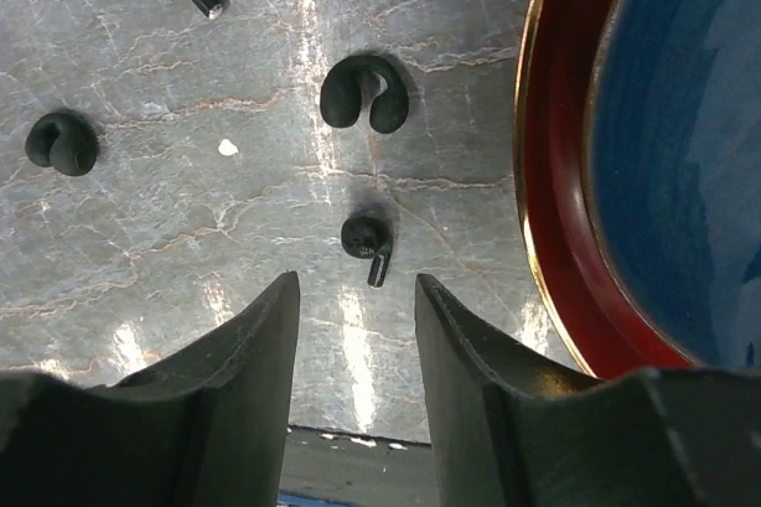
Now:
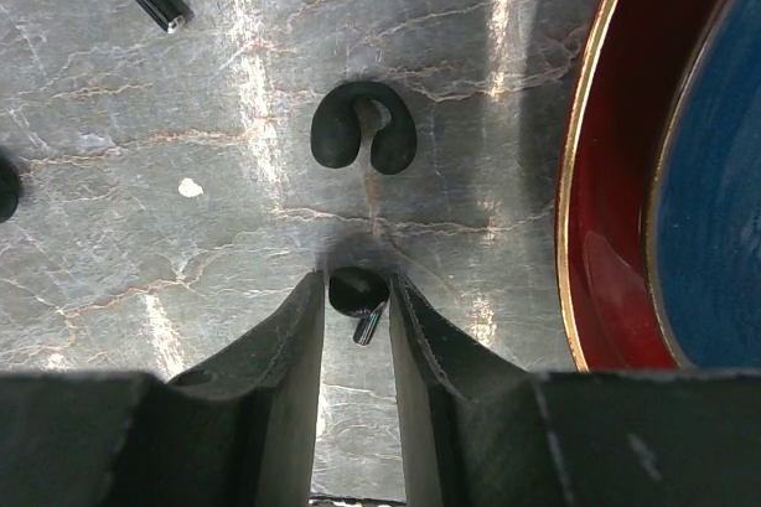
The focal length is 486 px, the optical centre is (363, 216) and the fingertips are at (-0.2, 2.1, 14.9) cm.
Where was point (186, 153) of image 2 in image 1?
[224, 118]
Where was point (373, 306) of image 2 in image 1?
[378, 247]
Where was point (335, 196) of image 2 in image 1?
[344, 155]
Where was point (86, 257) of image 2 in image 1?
[146, 206]
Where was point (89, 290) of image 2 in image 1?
[149, 236]
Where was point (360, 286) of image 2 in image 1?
[367, 232]
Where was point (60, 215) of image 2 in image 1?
[127, 170]
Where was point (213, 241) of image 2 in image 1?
[246, 193]
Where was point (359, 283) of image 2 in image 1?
[366, 229]
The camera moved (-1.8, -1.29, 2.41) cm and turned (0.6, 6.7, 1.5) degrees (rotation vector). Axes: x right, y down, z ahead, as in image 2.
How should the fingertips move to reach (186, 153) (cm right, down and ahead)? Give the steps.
In image 1: (224, 118)
Lens distortion: small
Corrected for the turn = (224, 118) rotated by (-0.6, -6.7, -1.5) degrees = (158, 124)
Shift in y = 124 − 153 = -29 px
Pixels from centre = 124 − 216 = -92 px
Depth = (focal length × move down − pixels from centre × move ahead) ÷ shift = (486 × (-1.29) − (-92) × 2.41) ÷ (-29) = (-626.94 − (-221.72)) ÷ (-29) = -405.22 ÷ (-29) = 14.0 cm
Right of the camera = (x − centre x) × depth ÷ focal length = (186 − 363) × 14.0 ÷ 486 = -5.1 cm
Down from the camera = (y − centre y) × depth ÷ focal length = (153 − 216) × 14.0 ÷ 486 = -1.8 cm
From the fingertips = (right, down, depth) − fingertips = (-5.1, -1.8, 14.0) − (-0.2, 2.1, 14.9) = (-4.9, -3.9, -0.9) cm
If I closed now, would that point be between the fingertips? no
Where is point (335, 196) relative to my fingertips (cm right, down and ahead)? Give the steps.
In image 1: (344, 155)
Lens distortion: small
Corrected for the turn = (344, 155) rotated by (-0.6, -6.7, -1.5) degrees = (285, 161)
Shift in x = 285 − 335 = -50 px
Pixels from centre = 285 − 363 = -78 px
Depth = (focal length × move right − pixels from centre × move ahead) ÷ shift = (486 × (-1.8) − (-78) × 2.41) ÷ (-50) = (-874.8 − (-187.98)) ÷ (-50) = -686.82 ÷ (-50) = 13.7 cm
Right of the camera = (x − centre x) × depth ÷ focal length = (335 − 363) × 13.7 ÷ 486 = -0.8 cm
Down from the camera = (y − centre y) × depth ÷ focal length = (196 − 216) × 13.7 ÷ 486 = -0.6 cm
From the fingertips = (right, down, depth) − fingertips = (-0.8, -0.6, 13.7) − (-0.2, 2.1, 14.9) = (-0.6, -2.7, -1.2) cm
If I closed now, would that point be between the fingertips? no
